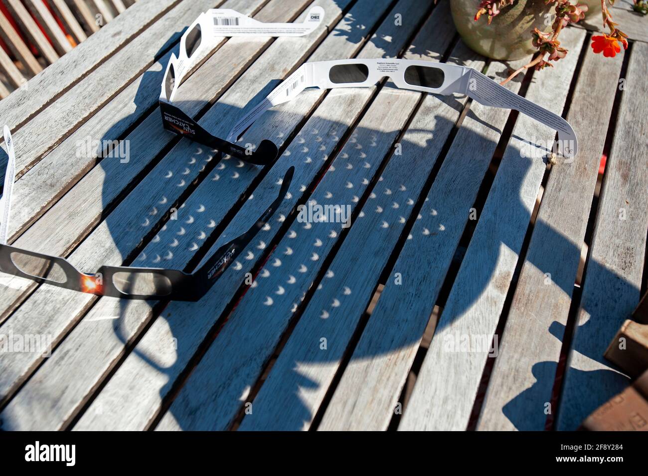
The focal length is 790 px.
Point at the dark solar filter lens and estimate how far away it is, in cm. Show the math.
Location: (142, 283)
Edges: (112, 280), (172, 286)
Span in the image = √((172 − 112)² + (286 − 280)²) = 60 px
True span ≈ 3.7 cm
Distance = focal length × true span / span in the image = 790 × 3.7 / 60 = 48.7 cm
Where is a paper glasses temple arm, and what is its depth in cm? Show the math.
Location: (237, 242)
Edges: (197, 288), (294, 168)
Span in the image = √((294 − 197)² + (288 − 168)²) = 154 px
True span ≈ 10.0 cm
Distance = focal length × true span / span in the image = 790 × 10.0 / 154 = 51.3 cm
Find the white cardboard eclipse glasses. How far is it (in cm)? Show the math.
Location: (414, 81)
Edges: (276, 86), (572, 128)
Span in the image = √((572 − 276)² + (128 − 86)²) = 299 px
True span ≈ 23.8 cm
Distance = focal length × true span / span in the image = 790 × 23.8 / 299 = 62.9 cm
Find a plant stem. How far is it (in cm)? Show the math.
Location: (524, 68)
Edges: (499, 83), (544, 54)
Span in the image = √((544 − 499)² + (83 − 54)²) = 54 px
True span ≈ 4.3 cm
Distance = focal length × true span / span in the image = 790 × 4.3 / 54 = 62.9 cm
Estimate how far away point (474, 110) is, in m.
0.633
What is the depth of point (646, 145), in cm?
61.2
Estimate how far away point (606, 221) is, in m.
0.561
